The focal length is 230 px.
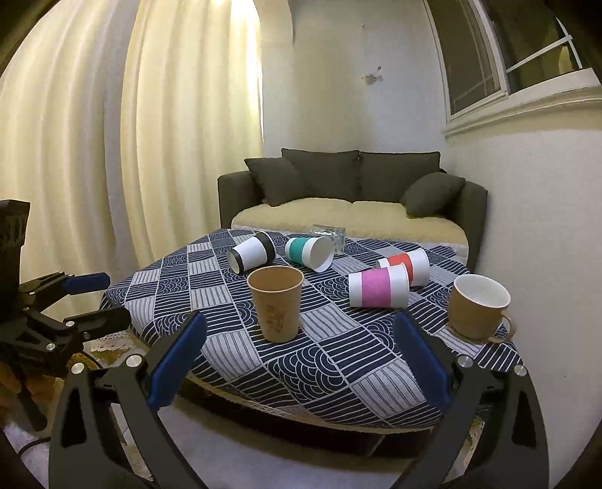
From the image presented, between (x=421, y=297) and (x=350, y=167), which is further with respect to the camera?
(x=350, y=167)

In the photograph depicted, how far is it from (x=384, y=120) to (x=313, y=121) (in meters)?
0.521

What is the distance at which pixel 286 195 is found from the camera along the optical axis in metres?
1.298

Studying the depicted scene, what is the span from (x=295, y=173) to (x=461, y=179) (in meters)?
0.957

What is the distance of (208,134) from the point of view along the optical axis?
1247mm

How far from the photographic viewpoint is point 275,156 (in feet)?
5.673

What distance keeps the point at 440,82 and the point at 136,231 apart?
207.6 centimetres

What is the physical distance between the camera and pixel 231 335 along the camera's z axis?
306 mm

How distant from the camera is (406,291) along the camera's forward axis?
312 millimetres

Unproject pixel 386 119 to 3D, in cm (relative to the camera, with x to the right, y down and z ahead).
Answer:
(62.3, -91.7, 134.5)

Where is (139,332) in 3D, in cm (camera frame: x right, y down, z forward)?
(-30.0, 15.7, 34.4)

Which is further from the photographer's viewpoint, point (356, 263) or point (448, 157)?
point (448, 157)

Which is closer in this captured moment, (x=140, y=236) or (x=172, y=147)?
(x=140, y=236)

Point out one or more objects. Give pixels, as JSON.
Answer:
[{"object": "clear glass block", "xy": [328, 235]}]

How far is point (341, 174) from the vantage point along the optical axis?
1429 mm

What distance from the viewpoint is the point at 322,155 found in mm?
1458

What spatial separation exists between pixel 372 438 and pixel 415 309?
37.9 centimetres

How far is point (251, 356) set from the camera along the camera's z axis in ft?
0.885
